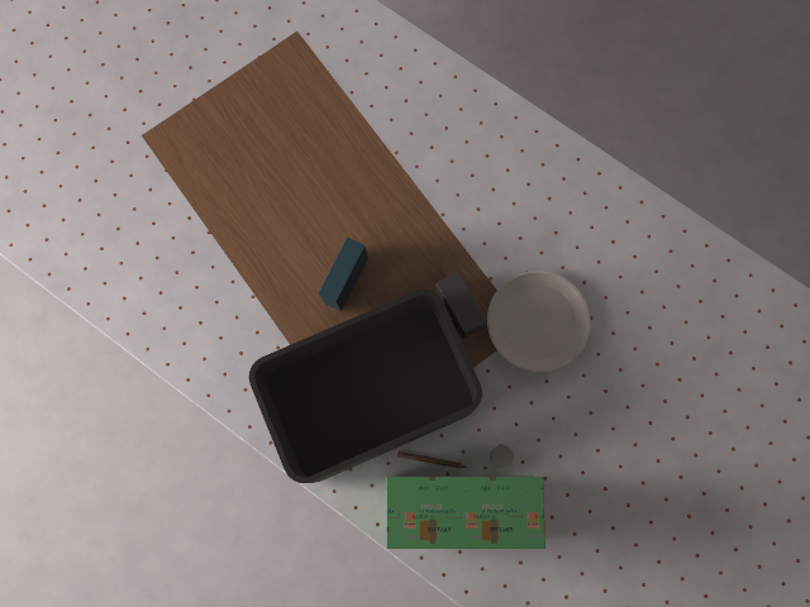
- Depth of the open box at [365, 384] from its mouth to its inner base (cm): 8.9
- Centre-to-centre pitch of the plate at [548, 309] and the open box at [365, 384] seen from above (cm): 24.0
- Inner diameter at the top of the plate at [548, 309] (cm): 12.9
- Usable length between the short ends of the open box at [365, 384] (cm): 24.0
